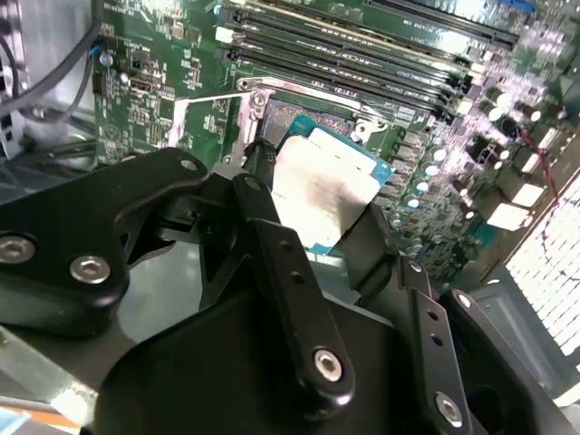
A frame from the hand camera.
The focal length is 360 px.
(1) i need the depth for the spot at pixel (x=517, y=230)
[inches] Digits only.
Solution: 10.0
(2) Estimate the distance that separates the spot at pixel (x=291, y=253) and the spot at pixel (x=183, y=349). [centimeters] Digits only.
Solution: 3.4
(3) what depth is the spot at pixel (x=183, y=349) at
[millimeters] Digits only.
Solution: 63
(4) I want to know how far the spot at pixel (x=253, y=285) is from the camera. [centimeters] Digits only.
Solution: 8.5
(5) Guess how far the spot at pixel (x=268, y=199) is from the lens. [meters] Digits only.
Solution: 0.109
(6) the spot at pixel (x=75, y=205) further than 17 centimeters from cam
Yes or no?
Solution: No
